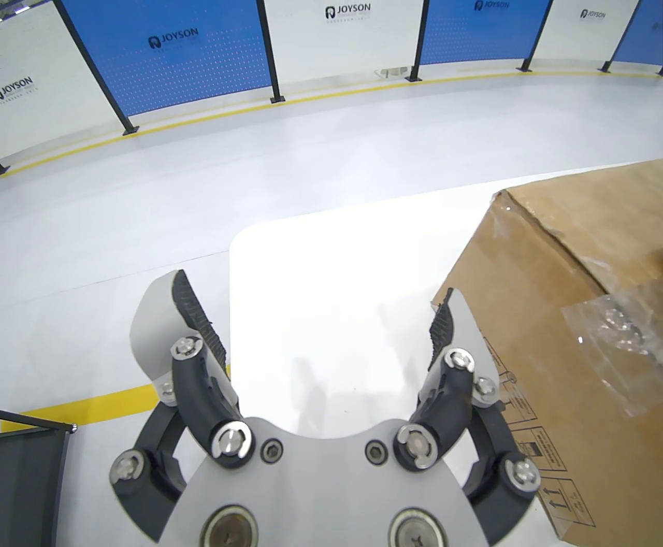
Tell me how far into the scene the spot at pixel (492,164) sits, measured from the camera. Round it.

Around 1.6 metres.

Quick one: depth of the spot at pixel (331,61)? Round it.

Around 2.2 metres.

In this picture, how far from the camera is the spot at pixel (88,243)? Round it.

Around 1.3 metres.

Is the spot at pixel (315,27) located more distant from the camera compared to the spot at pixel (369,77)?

No.

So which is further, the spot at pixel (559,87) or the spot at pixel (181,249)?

The spot at pixel (559,87).

